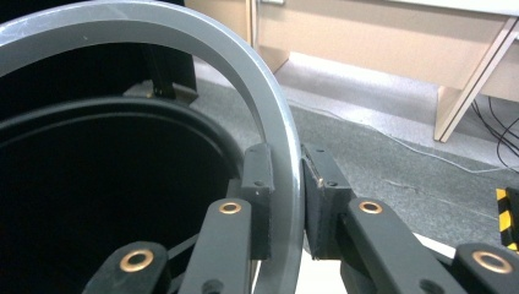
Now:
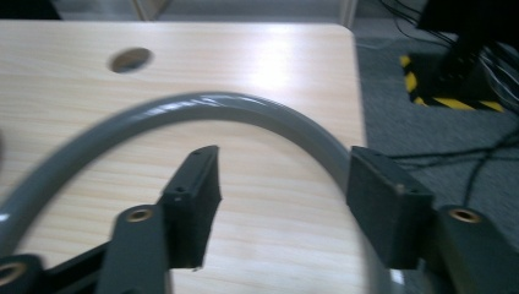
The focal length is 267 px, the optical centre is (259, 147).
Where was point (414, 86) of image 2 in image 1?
[508, 226]
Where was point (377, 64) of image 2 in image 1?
[469, 189]
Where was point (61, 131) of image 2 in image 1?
out of view
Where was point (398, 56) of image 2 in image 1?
[494, 187]
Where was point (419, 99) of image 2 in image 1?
[513, 245]
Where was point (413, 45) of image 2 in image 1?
[513, 179]
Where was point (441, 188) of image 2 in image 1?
out of view
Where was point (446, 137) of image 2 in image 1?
out of view
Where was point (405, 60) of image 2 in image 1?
[501, 193]
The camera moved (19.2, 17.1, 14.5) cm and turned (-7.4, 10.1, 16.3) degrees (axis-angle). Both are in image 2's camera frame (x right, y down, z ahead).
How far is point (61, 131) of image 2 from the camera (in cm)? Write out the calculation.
In image 1: out of view, so can't triangulate
Depth by eye ≈ 24.2 cm
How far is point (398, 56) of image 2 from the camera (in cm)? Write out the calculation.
In image 1: (494, 187)
Lens distortion: small
Without the rotation = (494, 187) rotated by (7.4, -10.1, -16.3) degrees = (419, 97)
Parallax in y = 97 − 56 = 41 px
Pixels from centre = 97 − 147 = -50 px
Depth = (focal length × move down − pixels from centre × move ahead) ÷ parallax = (267 × 17.1 − (-50) × 14.5) ÷ 41 = (4565.7 − (-725)) ÷ 41 = 5290.7 ÷ 41 = 129.0 cm
